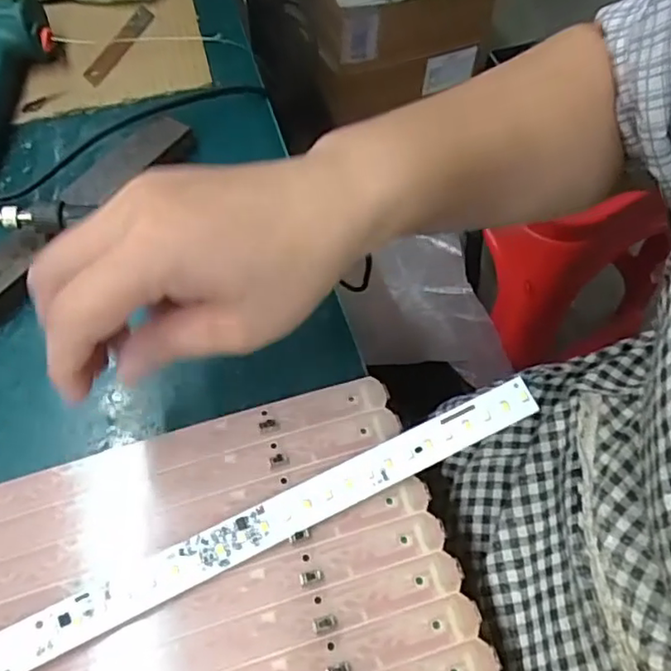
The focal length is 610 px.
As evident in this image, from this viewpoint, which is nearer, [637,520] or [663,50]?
[663,50]

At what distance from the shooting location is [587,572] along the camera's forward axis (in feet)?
0.94

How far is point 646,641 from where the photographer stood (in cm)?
25.8

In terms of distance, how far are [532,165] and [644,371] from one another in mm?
155

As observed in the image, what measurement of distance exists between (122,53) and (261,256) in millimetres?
319

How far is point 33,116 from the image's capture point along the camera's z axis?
421 millimetres

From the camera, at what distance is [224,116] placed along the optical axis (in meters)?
0.41

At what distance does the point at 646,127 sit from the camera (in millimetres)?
270

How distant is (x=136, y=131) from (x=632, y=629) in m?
0.38

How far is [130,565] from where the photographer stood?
25.7 centimetres

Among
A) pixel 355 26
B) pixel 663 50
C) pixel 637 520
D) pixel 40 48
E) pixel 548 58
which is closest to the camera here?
pixel 663 50

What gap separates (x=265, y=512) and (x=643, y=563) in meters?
0.16

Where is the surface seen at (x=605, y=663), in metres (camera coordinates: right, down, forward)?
(0.114, 0.138, 0.269)

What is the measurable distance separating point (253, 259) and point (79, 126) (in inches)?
11.17

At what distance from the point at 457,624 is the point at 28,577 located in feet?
0.59

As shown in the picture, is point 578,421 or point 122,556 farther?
point 578,421

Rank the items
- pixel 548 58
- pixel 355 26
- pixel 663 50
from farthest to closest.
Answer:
pixel 355 26, pixel 548 58, pixel 663 50

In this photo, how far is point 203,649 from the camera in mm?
245

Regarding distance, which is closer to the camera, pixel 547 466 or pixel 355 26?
pixel 547 466

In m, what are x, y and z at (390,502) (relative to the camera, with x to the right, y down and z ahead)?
(0.024, 0.074, 0.276)

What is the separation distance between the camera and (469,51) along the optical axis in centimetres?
135.4

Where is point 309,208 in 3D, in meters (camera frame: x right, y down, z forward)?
(-0.010, -0.046, 0.220)

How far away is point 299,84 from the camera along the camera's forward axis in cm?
124.2
